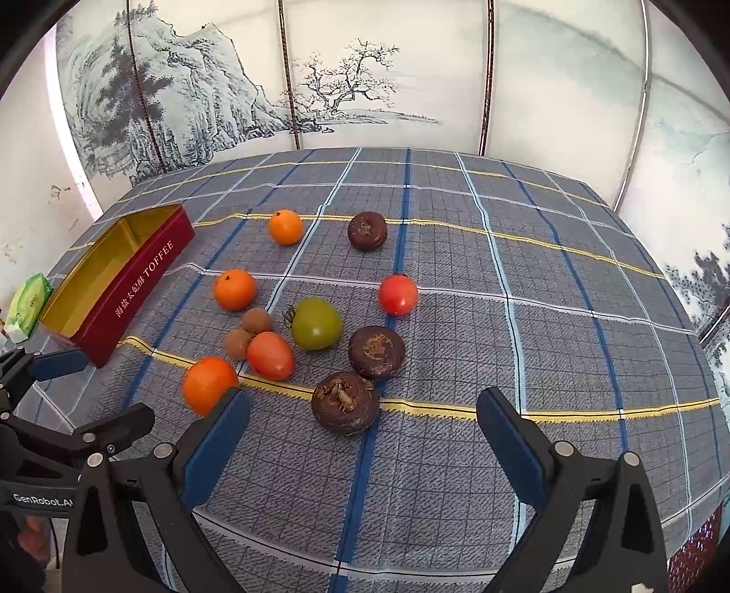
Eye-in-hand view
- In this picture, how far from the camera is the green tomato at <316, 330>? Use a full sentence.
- Judging by eye, the green tomato at <316, 330> is 18.6 cm from the camera.
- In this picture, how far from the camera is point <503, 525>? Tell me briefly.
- Judging by eye, point <503, 525> is 11.4 cm from the camera.
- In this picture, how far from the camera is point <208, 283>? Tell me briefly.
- Judging by eye, point <208, 283> is 26.4 cm from the camera.
